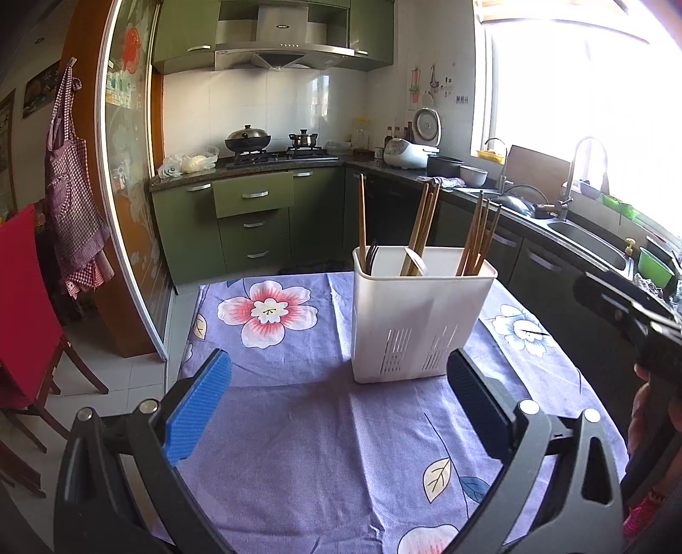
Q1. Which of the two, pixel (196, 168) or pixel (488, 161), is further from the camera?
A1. pixel (196, 168)

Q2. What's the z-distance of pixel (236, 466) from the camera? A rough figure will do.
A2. 0.2 m

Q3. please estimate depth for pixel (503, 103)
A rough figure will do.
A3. 1.1 m

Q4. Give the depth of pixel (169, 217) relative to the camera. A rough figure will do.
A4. 1.3 m

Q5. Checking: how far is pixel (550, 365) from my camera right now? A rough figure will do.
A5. 0.3 m

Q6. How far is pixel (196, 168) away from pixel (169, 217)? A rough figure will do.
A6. 0.4 m

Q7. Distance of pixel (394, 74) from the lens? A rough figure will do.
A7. 1.6 m

